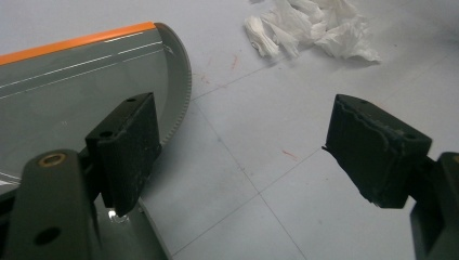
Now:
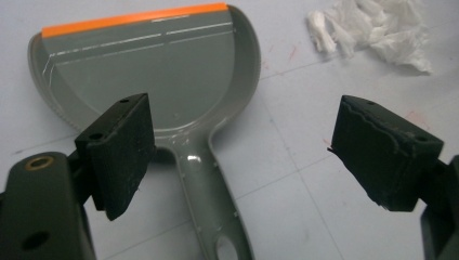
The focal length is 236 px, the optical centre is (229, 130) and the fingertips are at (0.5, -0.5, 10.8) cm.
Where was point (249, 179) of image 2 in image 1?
[200, 216]
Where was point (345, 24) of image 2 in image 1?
[284, 25]
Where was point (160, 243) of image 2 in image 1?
out of view
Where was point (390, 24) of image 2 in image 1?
[329, 19]
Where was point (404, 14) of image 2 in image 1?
[339, 7]
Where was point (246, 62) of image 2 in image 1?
[179, 79]
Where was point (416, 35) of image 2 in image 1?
[355, 25]
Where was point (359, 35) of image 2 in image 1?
[301, 33]
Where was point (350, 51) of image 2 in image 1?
[294, 51]
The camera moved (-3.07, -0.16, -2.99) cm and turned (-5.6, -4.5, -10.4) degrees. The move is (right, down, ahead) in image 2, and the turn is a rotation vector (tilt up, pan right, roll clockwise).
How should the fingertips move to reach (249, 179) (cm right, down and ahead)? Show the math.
In image 1: (200, 216)
Lens distortion: small
Corrected for the turn = (200, 216) rotated by (5.6, 4.5, 10.4) degrees = (207, 186)
Disparity in x = 207 − 249 = -42 px
Pixels from centre = 207 − 229 = -22 px
Depth = (focal length × move right − pixels from centre × move ahead) / disparity = (236 × (-3.07) − (-22) × (-2.99)) / (-42) = (-724.52 − 65.78) / (-42) = -790.3 / (-42) = 18.8 cm
Right of the camera = (x − centre x) × depth / focal length = (249 − 229) × 18.8 / 236 = 1.6 cm
Down from the camera = (y − centre y) × depth / focal length = (179 − 130) × 18.8 / 236 = 3.9 cm
Offset = (right, down, depth) − fingertips = (1.6, 3.9, 18.8) − (0.5, -0.5, 10.8) = (1.1, 4.4, 8.0) cm
Would the fingertips close on that exact spot? no
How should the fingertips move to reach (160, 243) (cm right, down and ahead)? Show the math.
In image 1: out of view, so can't triangulate
Estimated depth ≈ 16.1 cm
Right of the camera = (x − centre x) × depth / focal length = (160 − 229) × 16.1 / 236 = -4.7 cm
Down from the camera = (y − centre y) × depth / focal length = (243 − 130) × 16.1 / 236 = 7.7 cm
Offset = (right, down, depth) − fingertips = (-4.7, 7.7, 16.1) − (0.5, -0.5, 10.8) = (-5.2, 8.2, 5.3) cm
Would the fingertips close on that exact spot? no
